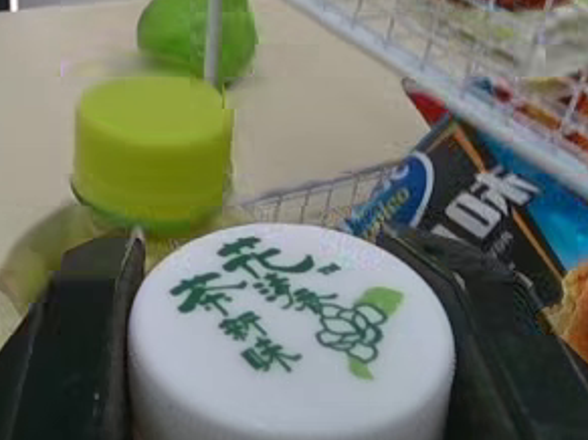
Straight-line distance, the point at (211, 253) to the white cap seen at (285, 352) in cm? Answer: approx. 1.7 centimetres
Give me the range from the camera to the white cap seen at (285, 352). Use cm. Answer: approx. 7.3 centimetres
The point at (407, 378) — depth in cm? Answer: approx. 7.2 centimetres
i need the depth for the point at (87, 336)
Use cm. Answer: approx. 7.0 centimetres
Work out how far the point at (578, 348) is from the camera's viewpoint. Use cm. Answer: approx. 20.8 centimetres
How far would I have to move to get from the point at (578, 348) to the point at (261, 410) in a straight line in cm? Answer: approx. 15.9 centimetres
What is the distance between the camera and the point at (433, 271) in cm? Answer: approx. 8.7 centimetres
